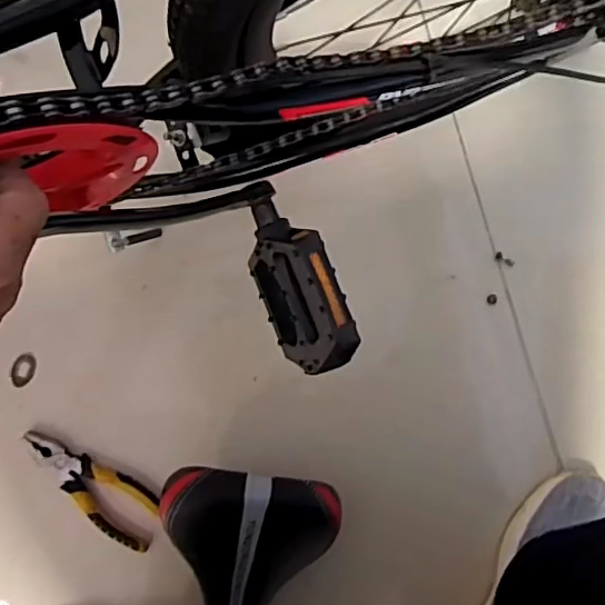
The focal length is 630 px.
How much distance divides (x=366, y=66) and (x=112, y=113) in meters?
0.151

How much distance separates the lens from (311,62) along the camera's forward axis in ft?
1.060

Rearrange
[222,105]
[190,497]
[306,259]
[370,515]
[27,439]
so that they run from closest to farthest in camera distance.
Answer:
1. [222,105]
2. [306,259]
3. [190,497]
4. [27,439]
5. [370,515]

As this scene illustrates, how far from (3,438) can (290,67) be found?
0.473 m

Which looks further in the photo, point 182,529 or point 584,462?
point 584,462

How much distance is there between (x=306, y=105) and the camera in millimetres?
328

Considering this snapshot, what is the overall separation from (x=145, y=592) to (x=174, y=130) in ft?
1.578

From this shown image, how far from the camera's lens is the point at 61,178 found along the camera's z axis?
273 millimetres

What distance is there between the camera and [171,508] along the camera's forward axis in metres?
0.539

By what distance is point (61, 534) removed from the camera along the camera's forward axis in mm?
639

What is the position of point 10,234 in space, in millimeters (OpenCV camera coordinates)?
(-102, -24, 221)

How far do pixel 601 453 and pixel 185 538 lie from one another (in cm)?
45.4

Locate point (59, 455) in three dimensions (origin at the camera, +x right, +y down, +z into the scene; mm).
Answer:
(-241, 151, 624)

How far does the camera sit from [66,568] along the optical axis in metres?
0.640

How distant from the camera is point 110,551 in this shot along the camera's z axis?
658mm

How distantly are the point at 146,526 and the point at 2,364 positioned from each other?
214 mm

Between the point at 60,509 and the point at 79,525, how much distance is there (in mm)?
27

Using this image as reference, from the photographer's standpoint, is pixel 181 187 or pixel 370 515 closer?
pixel 181 187

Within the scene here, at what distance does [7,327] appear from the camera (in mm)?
587

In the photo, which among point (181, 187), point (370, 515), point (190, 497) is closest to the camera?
point (181, 187)

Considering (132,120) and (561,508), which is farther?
(561,508)

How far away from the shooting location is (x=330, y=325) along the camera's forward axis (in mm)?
341

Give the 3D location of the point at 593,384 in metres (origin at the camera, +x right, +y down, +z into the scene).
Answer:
(0.327, 0.092, 0.708)
